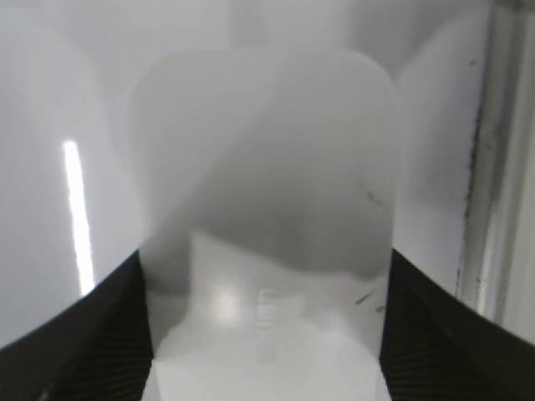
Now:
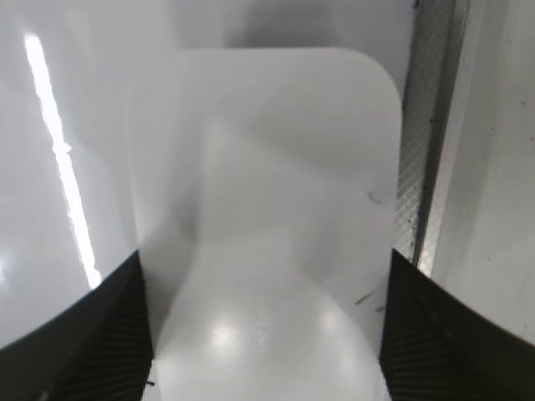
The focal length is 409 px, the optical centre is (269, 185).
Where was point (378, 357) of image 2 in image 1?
moved
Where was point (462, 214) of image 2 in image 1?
hidden
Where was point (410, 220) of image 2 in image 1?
hidden
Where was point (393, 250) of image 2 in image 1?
on the gripper
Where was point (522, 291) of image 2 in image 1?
out of view
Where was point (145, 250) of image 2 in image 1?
moved
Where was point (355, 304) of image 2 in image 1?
moved
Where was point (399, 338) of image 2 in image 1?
on the gripper
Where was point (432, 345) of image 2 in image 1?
on the gripper
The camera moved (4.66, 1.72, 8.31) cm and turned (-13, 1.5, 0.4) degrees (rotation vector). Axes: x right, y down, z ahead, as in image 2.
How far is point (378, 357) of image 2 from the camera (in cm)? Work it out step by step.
Same point in image 1: it moved, so can't triangulate
Depth ≈ 11.1 cm
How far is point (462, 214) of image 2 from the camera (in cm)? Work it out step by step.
Same point in image 1: hidden, so can't triangulate
Depth ≈ 14.7 cm
